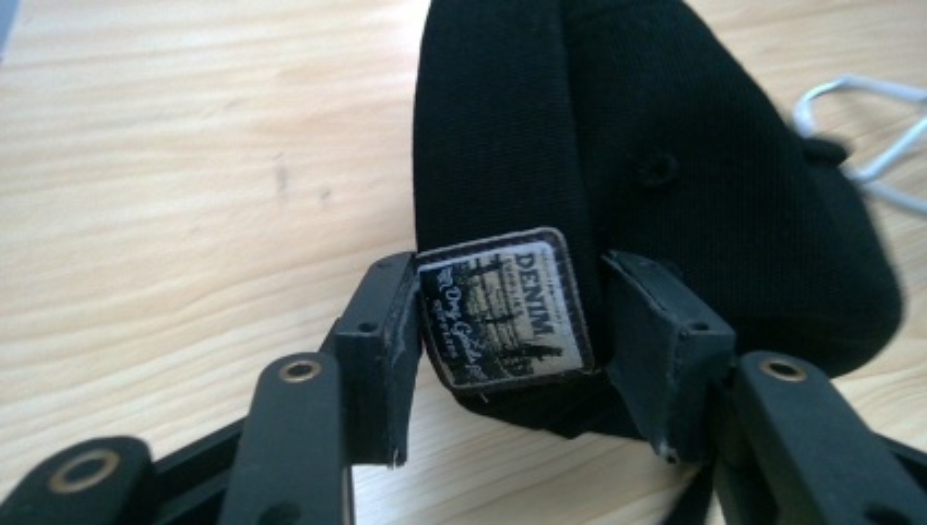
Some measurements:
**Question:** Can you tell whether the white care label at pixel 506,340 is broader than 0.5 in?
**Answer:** Yes

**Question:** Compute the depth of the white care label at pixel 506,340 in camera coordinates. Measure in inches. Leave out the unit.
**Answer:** 4

